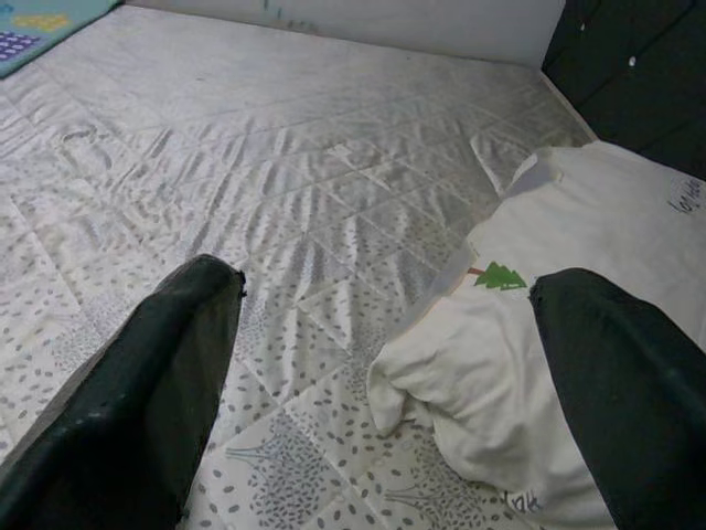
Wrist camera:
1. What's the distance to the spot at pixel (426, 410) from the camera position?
42.8 centimeters
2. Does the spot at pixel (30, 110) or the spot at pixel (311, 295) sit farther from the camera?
the spot at pixel (30, 110)
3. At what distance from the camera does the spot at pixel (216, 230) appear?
61.3 centimeters
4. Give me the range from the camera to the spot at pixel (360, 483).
39.9 centimeters
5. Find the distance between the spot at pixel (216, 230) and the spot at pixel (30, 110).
46.1 centimeters
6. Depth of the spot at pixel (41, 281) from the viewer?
51.4 centimeters
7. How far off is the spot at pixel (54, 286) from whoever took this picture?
51.1 centimeters
